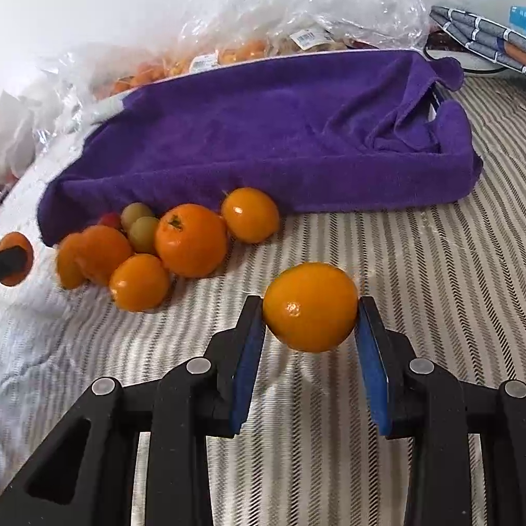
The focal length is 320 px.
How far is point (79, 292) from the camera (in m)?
0.186
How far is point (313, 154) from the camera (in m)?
0.237
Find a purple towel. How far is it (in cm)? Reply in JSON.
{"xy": [325, 131], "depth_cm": 24.8}
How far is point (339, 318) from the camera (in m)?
0.101
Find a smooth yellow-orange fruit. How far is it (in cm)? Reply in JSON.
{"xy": [310, 305], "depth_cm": 10.0}
